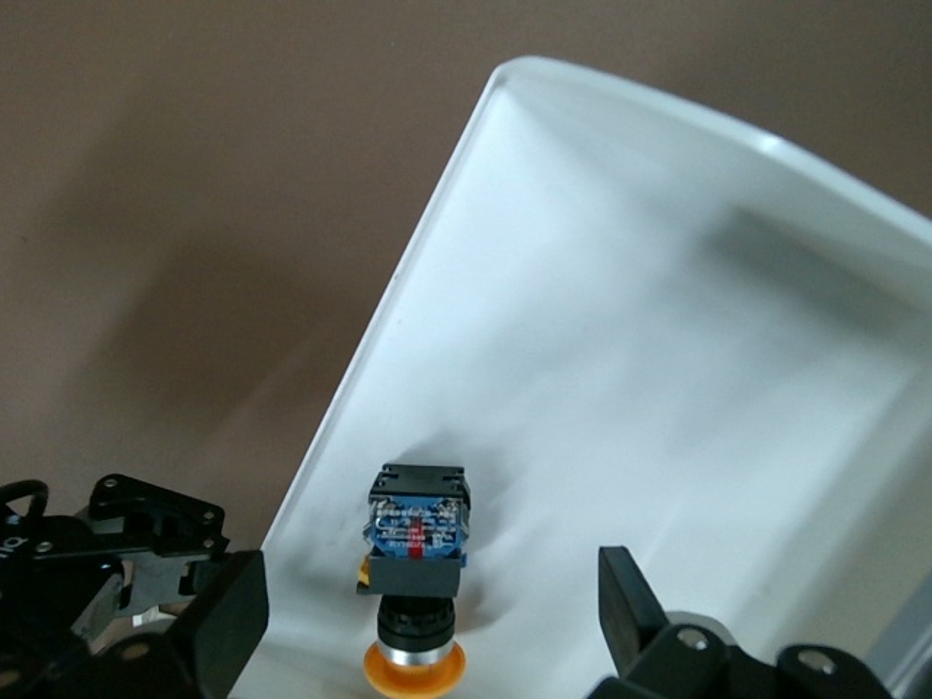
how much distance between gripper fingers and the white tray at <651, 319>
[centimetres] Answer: 11.9 cm.
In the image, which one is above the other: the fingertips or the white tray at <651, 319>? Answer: The white tray at <651, 319>.
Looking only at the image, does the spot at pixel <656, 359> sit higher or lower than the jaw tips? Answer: Higher.
